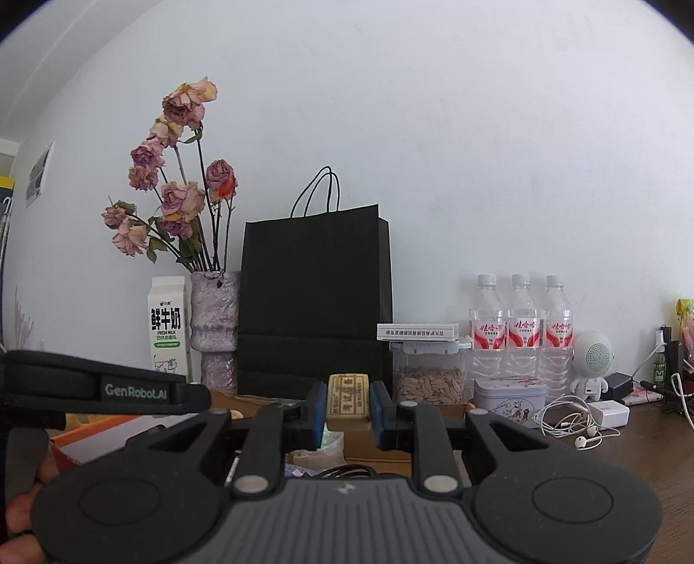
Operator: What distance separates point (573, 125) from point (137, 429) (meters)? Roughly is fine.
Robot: 0.87m
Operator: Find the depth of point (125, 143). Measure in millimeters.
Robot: 807mm
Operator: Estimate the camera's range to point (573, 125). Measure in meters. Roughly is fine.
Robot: 0.46m
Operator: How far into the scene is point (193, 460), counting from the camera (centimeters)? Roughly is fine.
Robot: 6cm
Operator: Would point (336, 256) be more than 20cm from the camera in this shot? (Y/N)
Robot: Y
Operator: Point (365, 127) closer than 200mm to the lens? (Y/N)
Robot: N
